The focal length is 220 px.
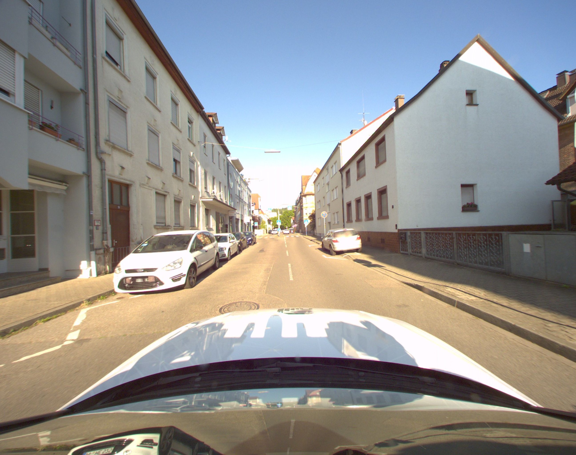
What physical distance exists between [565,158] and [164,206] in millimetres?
28031

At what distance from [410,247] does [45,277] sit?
44.0ft

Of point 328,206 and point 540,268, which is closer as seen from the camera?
point 540,268

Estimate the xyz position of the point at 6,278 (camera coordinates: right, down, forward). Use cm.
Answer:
(-751, 134, 566)

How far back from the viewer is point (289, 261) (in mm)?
10015

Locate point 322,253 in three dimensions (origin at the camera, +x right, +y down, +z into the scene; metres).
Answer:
(1.88, 1.67, 13.50)

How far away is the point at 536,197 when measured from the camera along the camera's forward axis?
11.9 metres

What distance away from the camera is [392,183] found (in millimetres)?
11454

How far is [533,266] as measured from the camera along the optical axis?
500 cm

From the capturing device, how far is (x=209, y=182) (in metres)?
20.1

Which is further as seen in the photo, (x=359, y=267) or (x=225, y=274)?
(x=359, y=267)

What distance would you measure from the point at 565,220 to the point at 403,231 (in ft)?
42.2

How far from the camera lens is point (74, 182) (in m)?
7.24

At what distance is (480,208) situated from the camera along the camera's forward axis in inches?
456

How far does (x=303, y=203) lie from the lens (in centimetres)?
6003

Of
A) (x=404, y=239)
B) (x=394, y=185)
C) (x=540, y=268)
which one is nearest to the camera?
(x=540, y=268)

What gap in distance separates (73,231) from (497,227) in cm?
1885

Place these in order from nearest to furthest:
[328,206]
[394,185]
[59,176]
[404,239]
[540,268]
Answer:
[540,268], [59,176], [404,239], [394,185], [328,206]

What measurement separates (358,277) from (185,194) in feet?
43.3

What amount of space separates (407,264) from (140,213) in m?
12.0

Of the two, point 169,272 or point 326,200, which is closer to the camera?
point 169,272

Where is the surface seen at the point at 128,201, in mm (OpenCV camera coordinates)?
(-7268, -1102, 9573)

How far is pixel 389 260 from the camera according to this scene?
9.55 metres
